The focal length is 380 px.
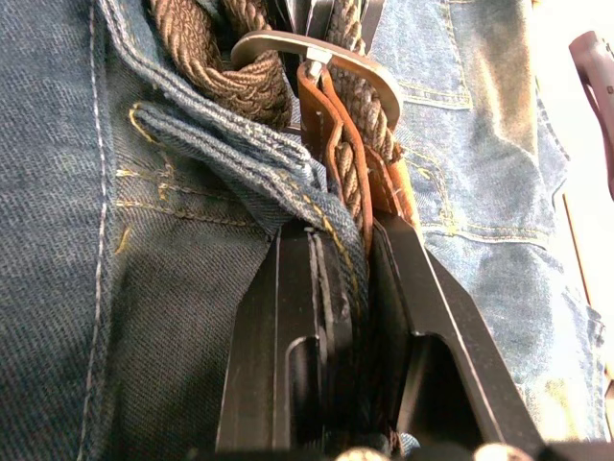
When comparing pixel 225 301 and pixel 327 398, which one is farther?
pixel 225 301

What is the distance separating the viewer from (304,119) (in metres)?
0.090

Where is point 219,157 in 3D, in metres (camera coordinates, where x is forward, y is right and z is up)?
(0.076, -0.018, 0.014)

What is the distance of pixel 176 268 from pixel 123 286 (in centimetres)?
1.2

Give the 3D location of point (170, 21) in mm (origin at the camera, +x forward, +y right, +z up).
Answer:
(91, -33, 50)

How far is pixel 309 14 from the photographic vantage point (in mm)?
91

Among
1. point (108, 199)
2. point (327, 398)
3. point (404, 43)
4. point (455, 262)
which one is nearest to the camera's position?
point (327, 398)

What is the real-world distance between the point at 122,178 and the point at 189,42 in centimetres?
3.6

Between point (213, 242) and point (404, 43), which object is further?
point (404, 43)

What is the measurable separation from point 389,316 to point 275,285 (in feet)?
0.066

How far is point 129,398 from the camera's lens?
0.077 m

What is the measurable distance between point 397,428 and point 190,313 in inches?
2.00

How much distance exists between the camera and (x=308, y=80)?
8.5 cm

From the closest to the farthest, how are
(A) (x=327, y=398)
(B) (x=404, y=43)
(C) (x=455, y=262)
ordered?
(A) (x=327, y=398) < (C) (x=455, y=262) < (B) (x=404, y=43)

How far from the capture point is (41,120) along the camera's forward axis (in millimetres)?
84

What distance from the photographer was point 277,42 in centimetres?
8.6

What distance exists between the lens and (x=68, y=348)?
73 millimetres

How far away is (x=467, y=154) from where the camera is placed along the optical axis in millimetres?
201

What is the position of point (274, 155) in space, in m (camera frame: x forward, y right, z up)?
(0.077, -0.006, 0.015)

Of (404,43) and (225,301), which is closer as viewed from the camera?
(225,301)

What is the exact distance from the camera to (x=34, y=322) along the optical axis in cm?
7.1

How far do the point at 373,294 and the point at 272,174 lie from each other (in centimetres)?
3.1
